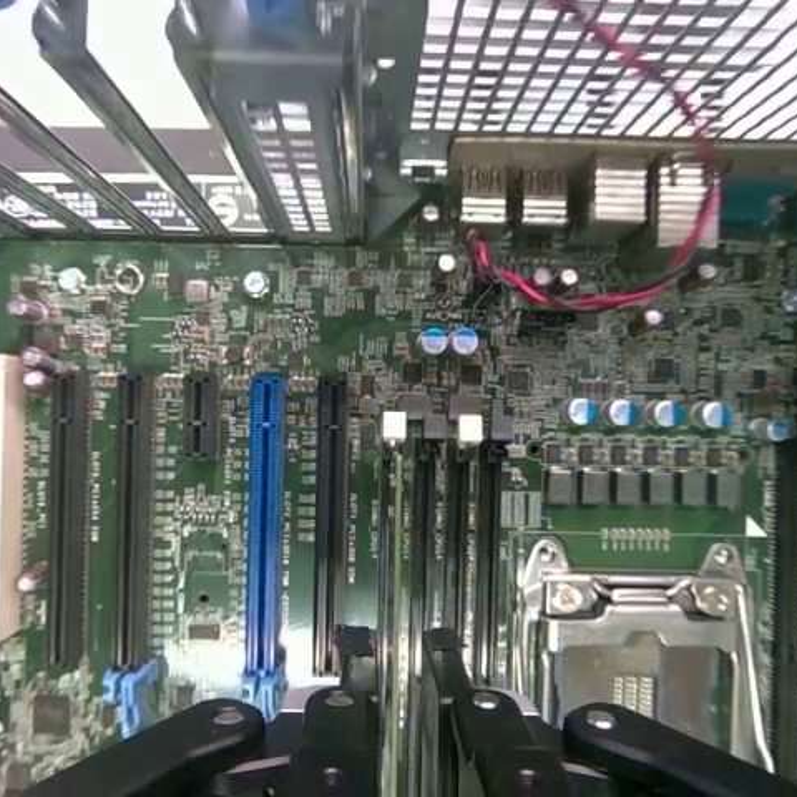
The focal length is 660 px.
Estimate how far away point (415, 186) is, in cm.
19.5
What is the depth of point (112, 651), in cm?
20.1
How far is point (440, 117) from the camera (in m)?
0.162
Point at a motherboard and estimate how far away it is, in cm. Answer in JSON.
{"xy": [256, 449], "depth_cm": 19.9}
